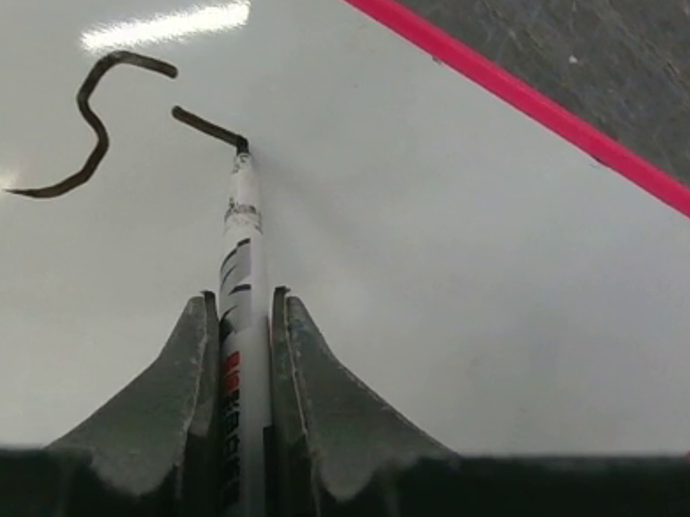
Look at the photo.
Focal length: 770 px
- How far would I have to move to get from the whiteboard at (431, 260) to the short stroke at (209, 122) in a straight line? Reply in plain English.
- About 6.8 centimetres, straight-line.
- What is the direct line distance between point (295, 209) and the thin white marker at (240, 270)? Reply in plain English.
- Best guess: 5.4 centimetres.
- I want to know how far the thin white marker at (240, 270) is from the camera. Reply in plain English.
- 14.5 centimetres, roughly.
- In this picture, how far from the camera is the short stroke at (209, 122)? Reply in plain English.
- The short stroke at (209, 122) sits about 18.5 centimetres away.
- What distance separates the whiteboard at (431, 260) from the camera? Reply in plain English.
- It's roughly 20.3 centimetres from the lens.
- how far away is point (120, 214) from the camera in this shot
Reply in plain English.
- I'd estimate 19.8 centimetres.
